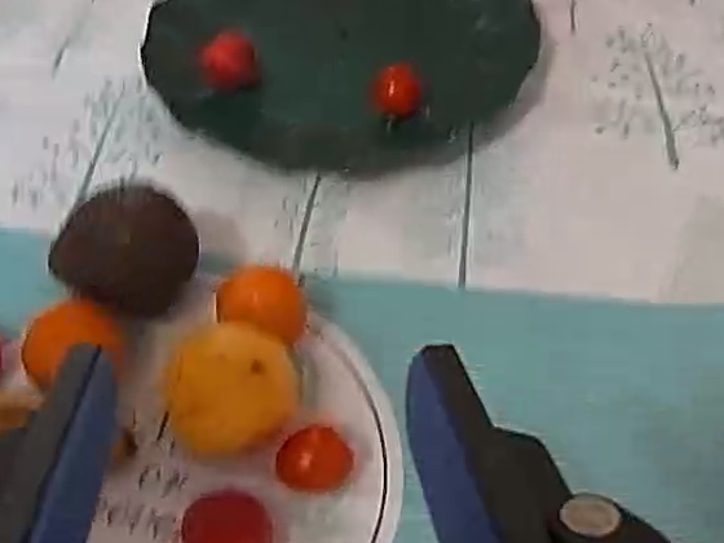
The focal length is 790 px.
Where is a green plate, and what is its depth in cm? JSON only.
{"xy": [332, 7], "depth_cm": 51.1}
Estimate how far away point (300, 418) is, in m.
0.323
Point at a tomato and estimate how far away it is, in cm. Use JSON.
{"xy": [225, 532], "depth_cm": 26.7}
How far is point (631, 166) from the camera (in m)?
0.392
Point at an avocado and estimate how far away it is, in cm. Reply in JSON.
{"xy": [124, 246], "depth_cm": 33.8}
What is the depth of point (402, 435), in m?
0.311
